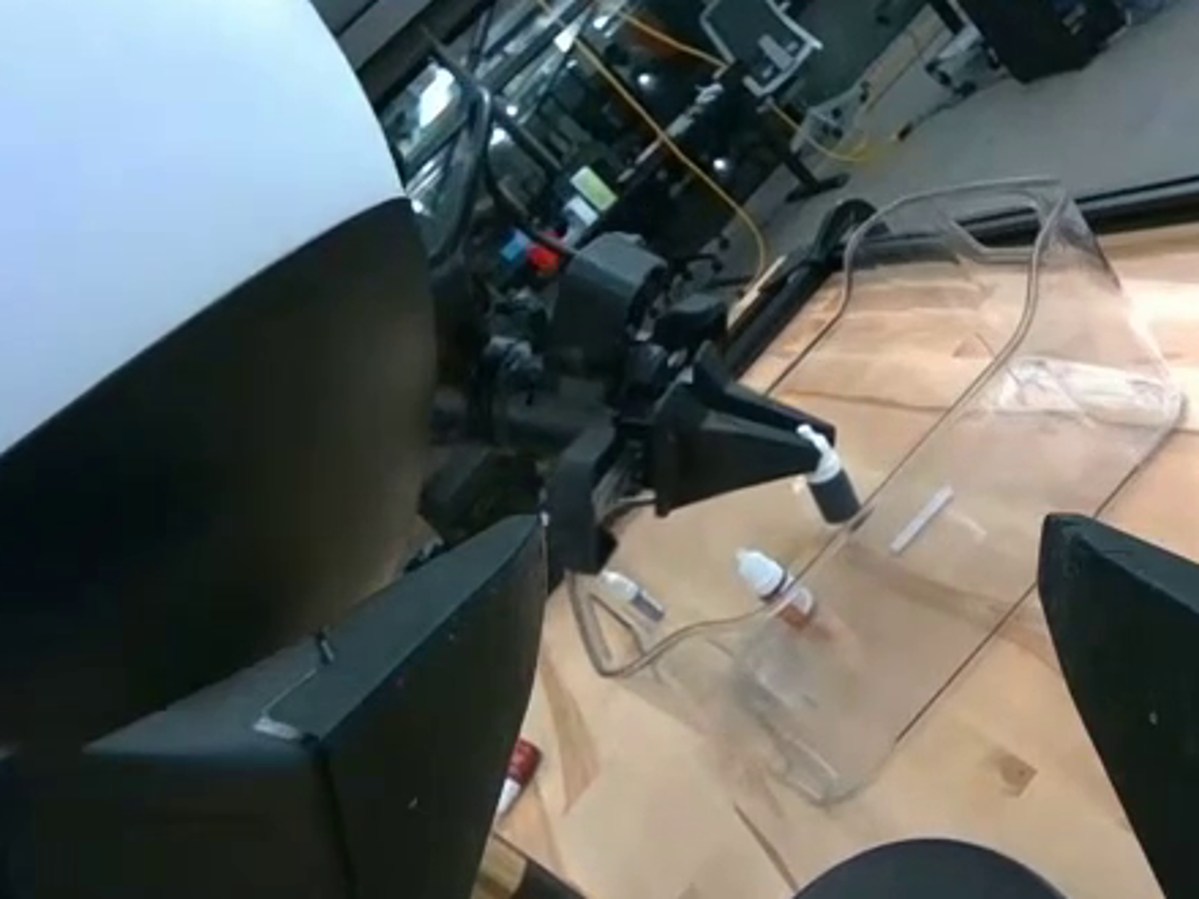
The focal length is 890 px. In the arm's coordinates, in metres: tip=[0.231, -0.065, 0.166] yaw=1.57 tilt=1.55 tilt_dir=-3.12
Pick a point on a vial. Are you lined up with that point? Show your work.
Vial: at (827, 497)
Where the gripper would land if it went straight down: below the picture
Gap right in the picture ≈ -0.071 m
Gap up in the picture ≈ 0.275 m
Picture right, in the arm's axes = (cos(yaw), sin(yaw)) = (cos(1.57), sin(1.57)) = (0.001, 1.000)
Picture up, in the arm's axes = (-sin(yaw), cos(yaw)) = (-1.000, 0.001)
Move = gap right * picture right + gap up * picture up = -0.071 * (0.001, 1.000) + 0.275 * (-1.000, 0.001) = (-0.275, -0.071) m
Goal = tip + move = (0.231, -0.065) + (-0.275, -0.071) = (-0.044, -0.136) m
Length of the move = sqrt((-0.275)^2 + (-0.071)^2) = 0.284 m
Lined up (within 0.02 m)? 0.284 >= 0.02, so no
